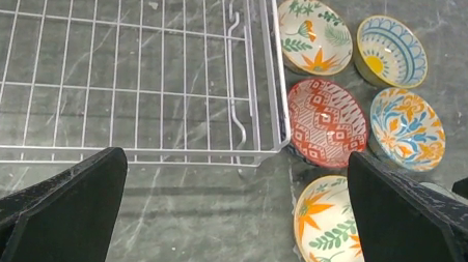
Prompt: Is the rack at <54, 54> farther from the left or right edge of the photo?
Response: Right.

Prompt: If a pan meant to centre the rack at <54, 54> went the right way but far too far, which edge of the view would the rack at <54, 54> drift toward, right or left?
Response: Right.

